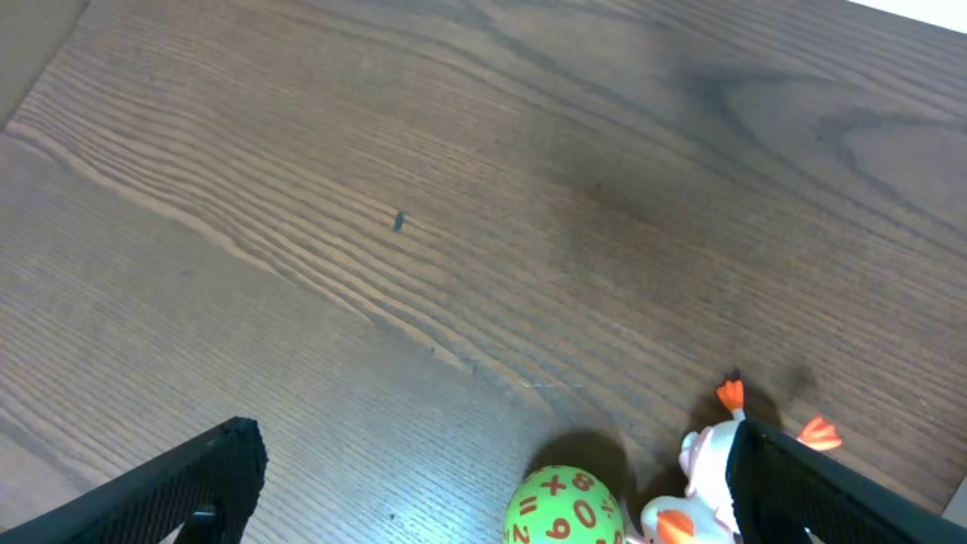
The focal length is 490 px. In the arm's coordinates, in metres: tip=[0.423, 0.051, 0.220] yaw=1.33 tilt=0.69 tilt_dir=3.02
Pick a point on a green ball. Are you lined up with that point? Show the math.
Green ball: at (562, 511)
Spot straight below the gripper: (519, 405)
Offset right in the image ≈ 0.024 m
Offset up in the image ≈ -0.051 m
Image right, in the arm's axes = (cos(yaw), sin(yaw)) = (cos(1.33), sin(1.33)) = (0.238, 0.971)
Image up, in the arm's axes = (-sin(yaw), cos(yaw)) = (-0.971, 0.238)
Move = offset right × image right + offset up × image up = 0.024 × (0.238, 0.971) + (-0.051) × (-0.971, 0.238) = (0.055, 0.011) m
Goal = tip + move = (0.423, 0.051) + (0.055, 0.011) = (0.478, 0.062) m
Distance to move = √(0.055² + 0.011²) = 0.056 m
Lined up (within 0.02 m)? 0.056 ≥ 0.02, so no
